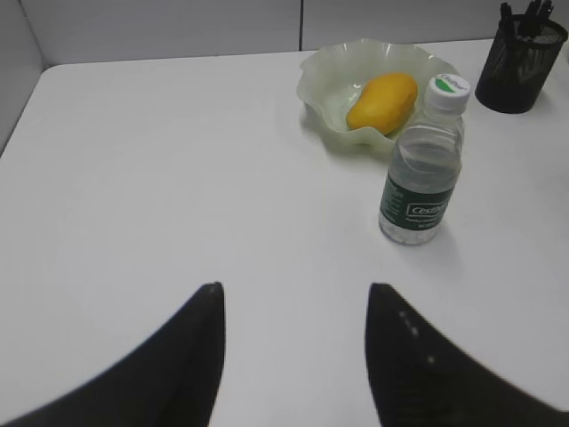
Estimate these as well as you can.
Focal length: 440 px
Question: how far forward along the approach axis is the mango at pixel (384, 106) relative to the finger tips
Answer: 42.1cm

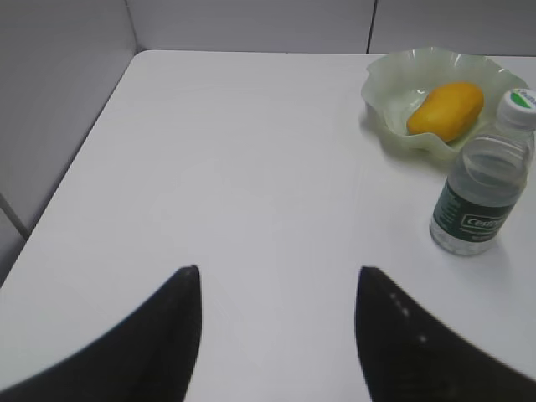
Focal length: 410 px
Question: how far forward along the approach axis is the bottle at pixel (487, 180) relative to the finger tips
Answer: 22.1cm

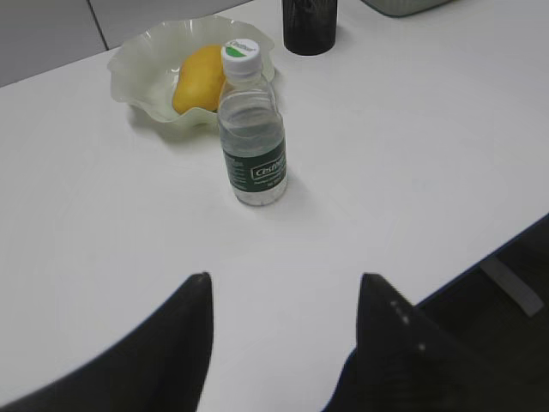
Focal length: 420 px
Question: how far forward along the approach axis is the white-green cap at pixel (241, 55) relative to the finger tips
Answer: 23.3cm

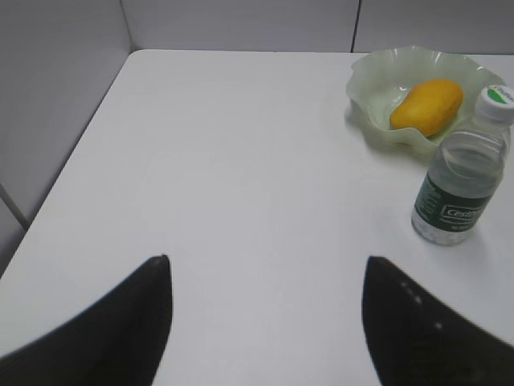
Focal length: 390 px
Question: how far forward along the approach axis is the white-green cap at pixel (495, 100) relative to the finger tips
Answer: 20.6cm

